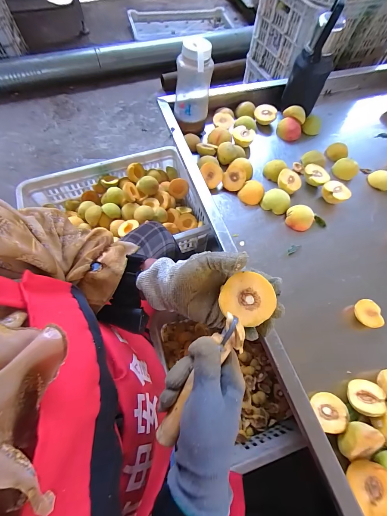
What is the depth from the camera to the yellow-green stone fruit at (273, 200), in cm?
59.4
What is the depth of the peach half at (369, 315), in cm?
48.6
